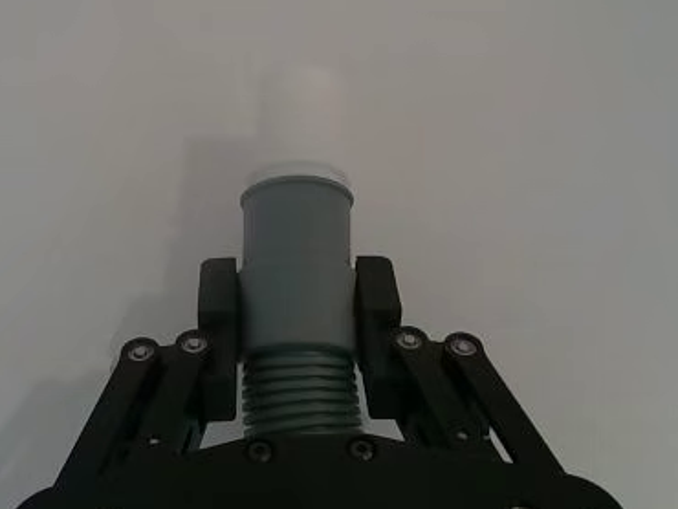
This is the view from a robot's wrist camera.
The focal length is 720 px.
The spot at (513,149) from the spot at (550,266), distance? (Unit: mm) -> Around 37 mm, point to point.
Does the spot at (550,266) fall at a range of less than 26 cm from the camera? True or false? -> true
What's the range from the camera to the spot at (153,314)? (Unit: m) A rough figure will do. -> 0.21 m from the camera.
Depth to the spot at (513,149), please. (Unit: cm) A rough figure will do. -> 22 cm.
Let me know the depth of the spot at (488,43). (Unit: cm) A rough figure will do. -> Approximately 23 cm.
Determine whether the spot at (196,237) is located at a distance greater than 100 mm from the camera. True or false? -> true
